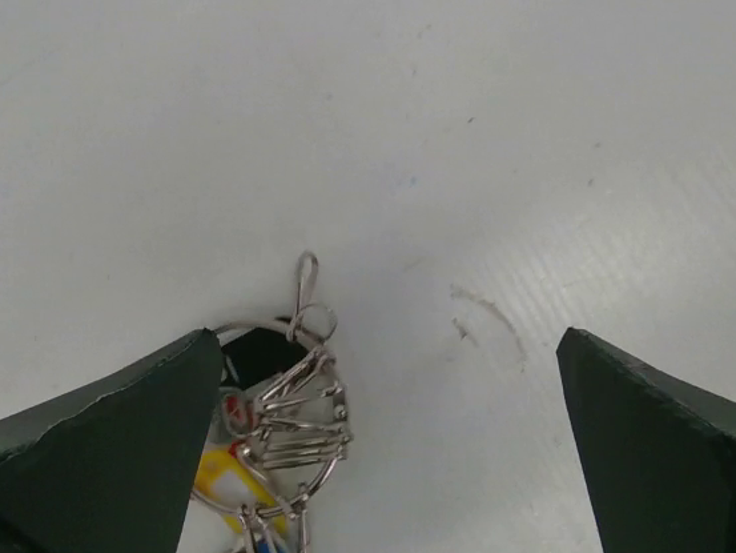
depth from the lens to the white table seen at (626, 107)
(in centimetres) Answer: Somewhere near 25 cm.
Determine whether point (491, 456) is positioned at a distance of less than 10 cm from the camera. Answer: no
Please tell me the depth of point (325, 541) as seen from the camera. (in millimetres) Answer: It's roughly 248 mm from the lens.
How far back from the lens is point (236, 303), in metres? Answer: 0.26 m, roughly.
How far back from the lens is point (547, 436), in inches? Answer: The camera is 9 in from point (547, 436).
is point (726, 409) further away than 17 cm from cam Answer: no
